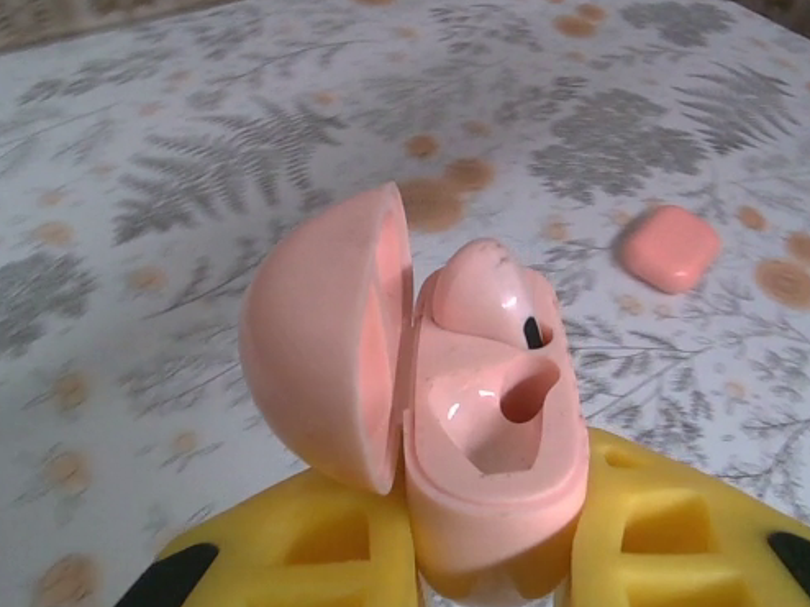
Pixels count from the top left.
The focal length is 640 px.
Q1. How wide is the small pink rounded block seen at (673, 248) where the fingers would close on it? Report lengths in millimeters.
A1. Approximately 43 mm

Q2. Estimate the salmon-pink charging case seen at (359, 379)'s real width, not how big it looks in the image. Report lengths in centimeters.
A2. Approximately 4 cm

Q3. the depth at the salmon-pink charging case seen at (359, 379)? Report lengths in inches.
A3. Approximately 2 in

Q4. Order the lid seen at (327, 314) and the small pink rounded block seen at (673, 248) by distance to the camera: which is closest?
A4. The lid

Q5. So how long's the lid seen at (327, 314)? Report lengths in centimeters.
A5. Approximately 3 cm

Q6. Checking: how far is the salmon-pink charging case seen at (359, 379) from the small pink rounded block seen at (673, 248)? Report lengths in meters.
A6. Approximately 0.32 m

